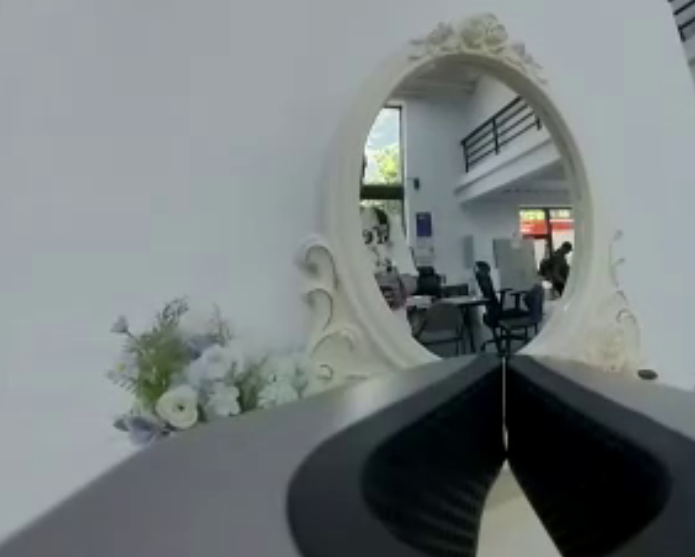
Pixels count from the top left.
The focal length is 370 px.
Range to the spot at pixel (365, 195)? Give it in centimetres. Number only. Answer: 57.8
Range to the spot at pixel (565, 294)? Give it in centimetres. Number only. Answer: 65.3
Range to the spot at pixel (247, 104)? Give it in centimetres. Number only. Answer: 56.6
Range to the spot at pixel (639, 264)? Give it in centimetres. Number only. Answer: 64.9
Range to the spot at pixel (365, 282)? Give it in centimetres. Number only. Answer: 56.2
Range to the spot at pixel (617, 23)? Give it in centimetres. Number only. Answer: 66.5
